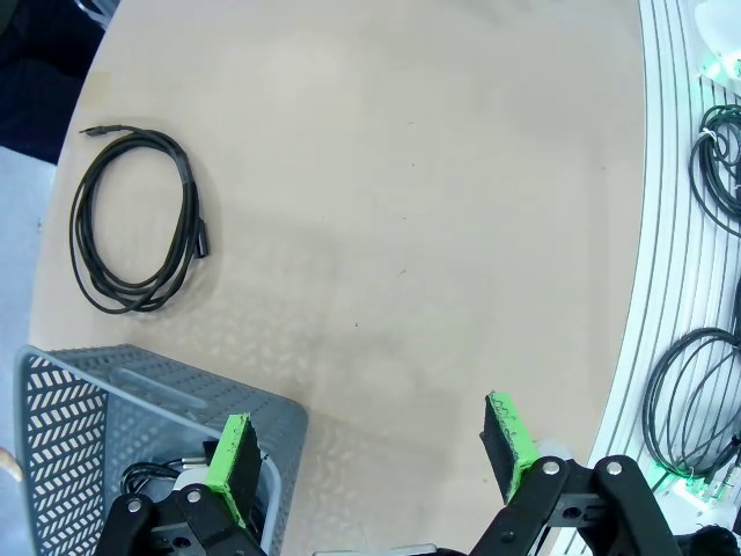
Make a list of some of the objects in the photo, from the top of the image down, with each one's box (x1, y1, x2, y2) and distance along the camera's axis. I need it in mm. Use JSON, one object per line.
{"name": "coiled black cable", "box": [641, 105, 741, 483], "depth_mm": 449}
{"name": "coiled black cable", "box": [68, 125, 210, 314], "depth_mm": 327}
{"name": "gray plastic basket", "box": [15, 345, 308, 556], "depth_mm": 314}
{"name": "coiled black cable", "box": [119, 459, 182, 495], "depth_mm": 331}

